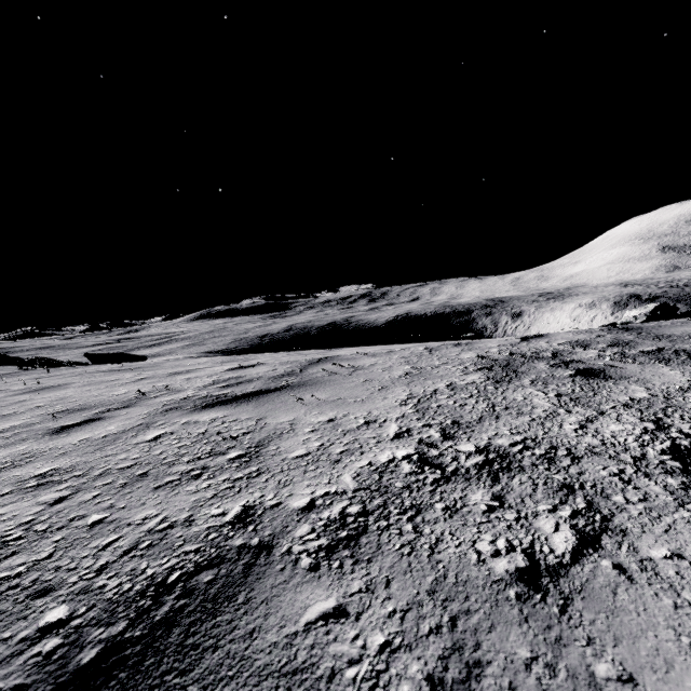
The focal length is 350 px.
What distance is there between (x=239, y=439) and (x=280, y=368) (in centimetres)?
250

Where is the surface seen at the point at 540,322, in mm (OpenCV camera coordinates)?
(41177, -4905, 73000)

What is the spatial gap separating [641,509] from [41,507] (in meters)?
2.29

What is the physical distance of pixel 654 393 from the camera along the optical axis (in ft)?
6.72

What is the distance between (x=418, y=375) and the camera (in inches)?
128

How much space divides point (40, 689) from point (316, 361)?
13.6 feet

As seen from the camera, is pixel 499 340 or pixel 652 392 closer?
pixel 652 392

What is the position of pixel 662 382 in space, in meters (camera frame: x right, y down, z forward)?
(2.04, 0.24, 2.23)

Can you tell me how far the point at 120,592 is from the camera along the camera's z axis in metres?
0.97

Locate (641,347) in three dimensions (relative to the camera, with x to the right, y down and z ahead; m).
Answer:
(2.88, 0.02, 3.36)

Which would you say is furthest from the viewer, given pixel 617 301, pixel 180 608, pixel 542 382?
pixel 617 301

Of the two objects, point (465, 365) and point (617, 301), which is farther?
point (617, 301)

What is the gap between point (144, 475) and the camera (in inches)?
67.6

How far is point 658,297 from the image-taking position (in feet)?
205

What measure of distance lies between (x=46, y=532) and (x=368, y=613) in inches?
50.6

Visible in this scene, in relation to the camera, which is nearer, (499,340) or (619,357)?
(619,357)

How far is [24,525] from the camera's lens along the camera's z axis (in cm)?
138

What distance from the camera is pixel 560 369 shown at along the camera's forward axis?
2846 mm

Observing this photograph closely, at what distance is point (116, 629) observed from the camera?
0.85 metres

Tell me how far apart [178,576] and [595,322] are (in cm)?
7797

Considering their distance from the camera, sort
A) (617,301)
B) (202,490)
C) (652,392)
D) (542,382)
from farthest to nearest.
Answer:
(617,301), (542,382), (652,392), (202,490)

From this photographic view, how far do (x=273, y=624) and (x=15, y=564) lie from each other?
98cm

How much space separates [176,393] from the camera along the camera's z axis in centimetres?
368
